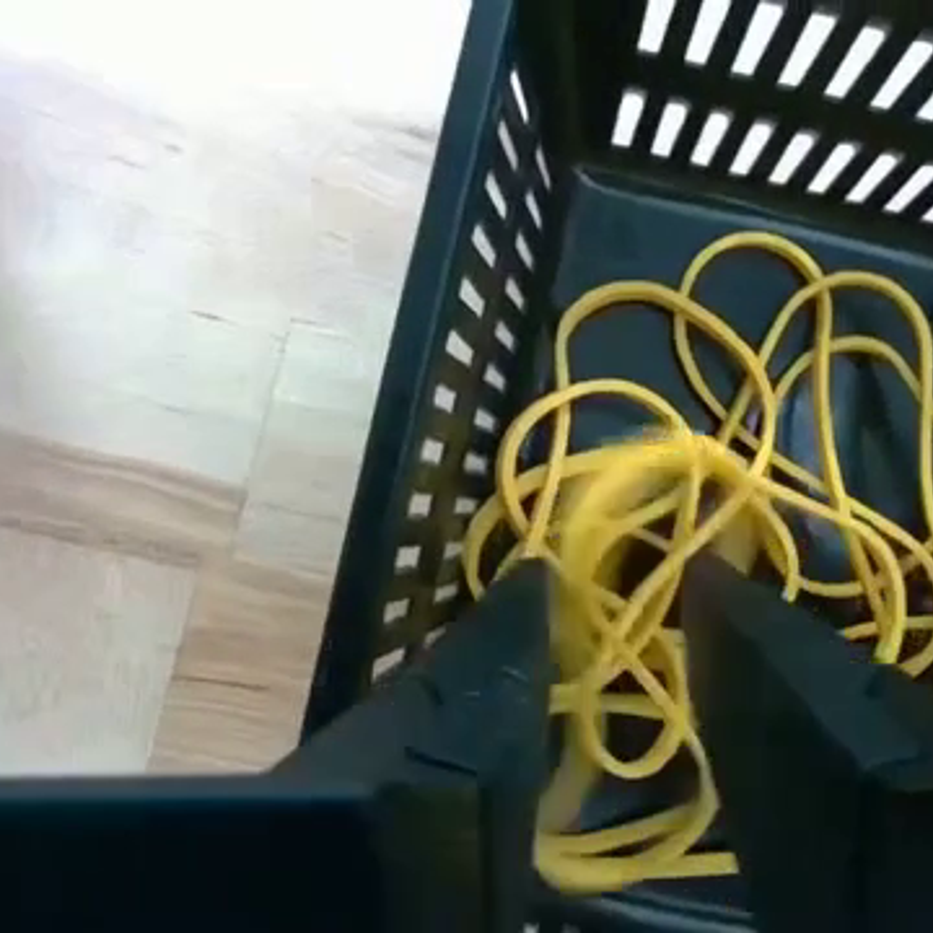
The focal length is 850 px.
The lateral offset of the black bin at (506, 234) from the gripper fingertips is 0.7 inches left.
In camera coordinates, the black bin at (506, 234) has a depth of 4.7 inches.
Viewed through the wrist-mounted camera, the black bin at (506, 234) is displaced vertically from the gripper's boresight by 1.7 inches up.
